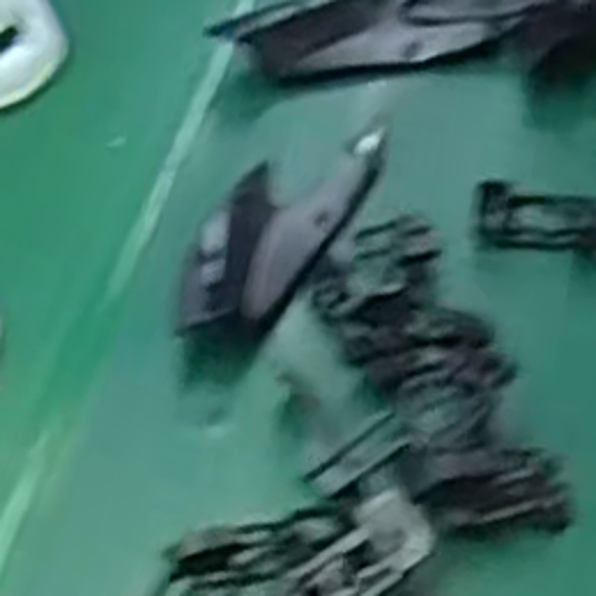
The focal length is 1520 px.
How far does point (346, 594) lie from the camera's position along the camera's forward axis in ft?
1.20

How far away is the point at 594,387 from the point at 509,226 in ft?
0.19

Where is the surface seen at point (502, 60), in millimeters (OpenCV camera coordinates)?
(65, -76, 493)

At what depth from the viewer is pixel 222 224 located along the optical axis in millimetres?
439

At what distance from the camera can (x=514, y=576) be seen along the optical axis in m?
0.38

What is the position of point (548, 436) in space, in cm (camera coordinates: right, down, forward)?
(6.5, 3.6, 40.0)

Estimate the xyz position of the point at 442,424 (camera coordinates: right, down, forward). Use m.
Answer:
(0.037, 0.032, 0.391)

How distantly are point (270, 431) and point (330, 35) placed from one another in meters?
0.15

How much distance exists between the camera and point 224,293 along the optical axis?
418 millimetres

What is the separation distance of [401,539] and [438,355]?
65 mm

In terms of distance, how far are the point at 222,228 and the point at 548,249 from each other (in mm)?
94

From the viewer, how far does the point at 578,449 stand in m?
0.40

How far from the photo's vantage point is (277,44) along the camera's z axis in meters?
0.49

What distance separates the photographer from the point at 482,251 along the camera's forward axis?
17.45 inches

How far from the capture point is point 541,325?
0.42m

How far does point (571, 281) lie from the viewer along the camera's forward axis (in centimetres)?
43.6
